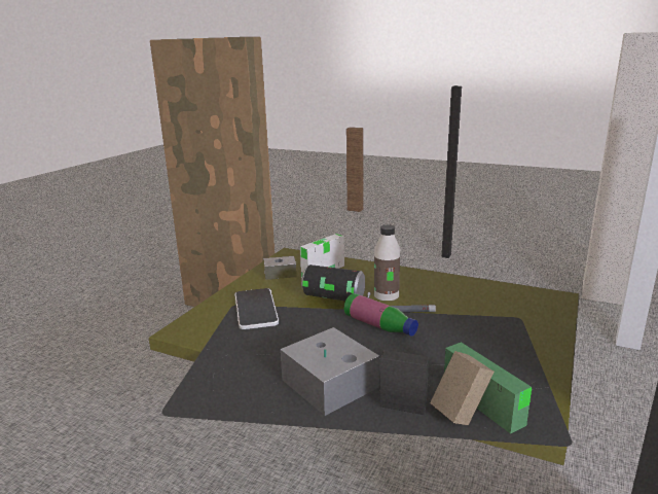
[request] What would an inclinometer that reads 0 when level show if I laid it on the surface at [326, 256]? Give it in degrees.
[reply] 90°
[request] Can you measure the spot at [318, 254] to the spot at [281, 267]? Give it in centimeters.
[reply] 9.0 cm
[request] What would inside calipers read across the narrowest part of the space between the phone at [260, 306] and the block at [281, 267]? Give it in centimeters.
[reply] 6.3 cm
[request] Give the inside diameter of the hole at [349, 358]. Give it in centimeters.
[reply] 2.4 cm
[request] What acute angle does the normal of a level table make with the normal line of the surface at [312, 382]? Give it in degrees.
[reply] 90°
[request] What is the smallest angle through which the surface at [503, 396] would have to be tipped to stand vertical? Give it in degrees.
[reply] 0°
